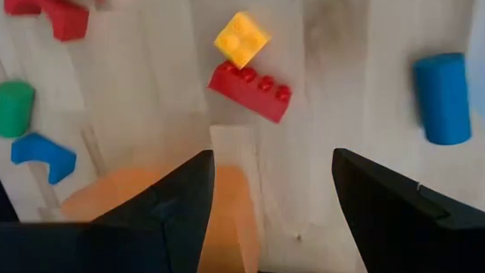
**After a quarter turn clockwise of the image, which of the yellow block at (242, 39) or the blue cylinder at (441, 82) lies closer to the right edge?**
the yellow block

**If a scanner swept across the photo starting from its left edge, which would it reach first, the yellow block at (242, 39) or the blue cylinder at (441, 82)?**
the yellow block

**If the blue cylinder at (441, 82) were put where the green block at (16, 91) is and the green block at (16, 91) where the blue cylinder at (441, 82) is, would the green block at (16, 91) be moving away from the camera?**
no

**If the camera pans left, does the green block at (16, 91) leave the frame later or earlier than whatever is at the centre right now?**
later

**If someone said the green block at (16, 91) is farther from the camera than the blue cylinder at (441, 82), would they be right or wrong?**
right

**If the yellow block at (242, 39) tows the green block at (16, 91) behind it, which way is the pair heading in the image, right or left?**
right

